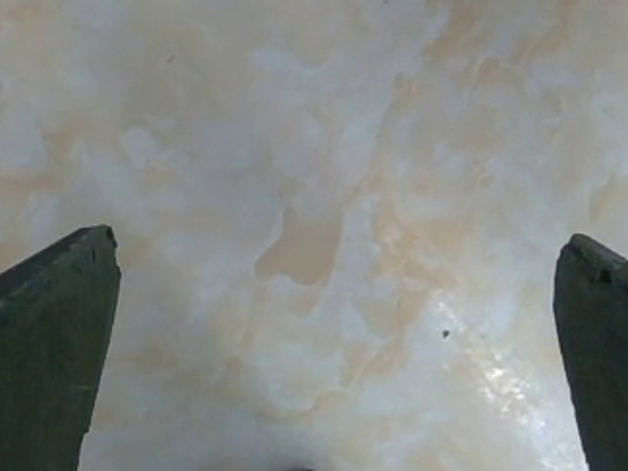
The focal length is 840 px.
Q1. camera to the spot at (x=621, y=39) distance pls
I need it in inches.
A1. 13.3 inches

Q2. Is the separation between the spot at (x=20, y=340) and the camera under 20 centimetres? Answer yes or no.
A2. yes

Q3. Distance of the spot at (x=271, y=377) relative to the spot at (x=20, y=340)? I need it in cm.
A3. 24.2 centimetres

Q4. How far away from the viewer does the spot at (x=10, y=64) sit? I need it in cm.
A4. 34.7 centimetres

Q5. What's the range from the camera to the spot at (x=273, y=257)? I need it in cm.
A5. 34.5 centimetres

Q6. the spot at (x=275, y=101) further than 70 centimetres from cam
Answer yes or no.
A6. no

